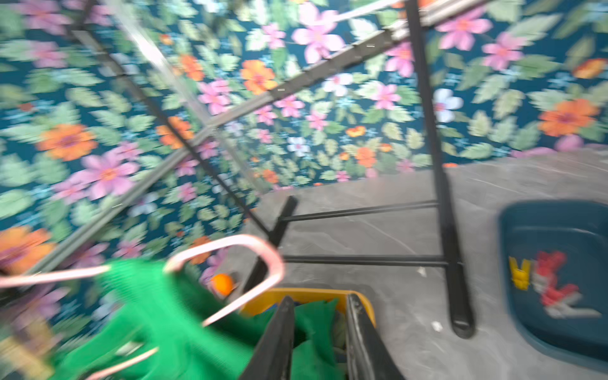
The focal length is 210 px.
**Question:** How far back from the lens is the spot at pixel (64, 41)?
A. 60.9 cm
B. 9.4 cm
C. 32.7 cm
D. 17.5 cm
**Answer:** A

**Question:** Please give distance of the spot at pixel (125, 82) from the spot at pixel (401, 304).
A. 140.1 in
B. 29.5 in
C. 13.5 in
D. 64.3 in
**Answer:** B

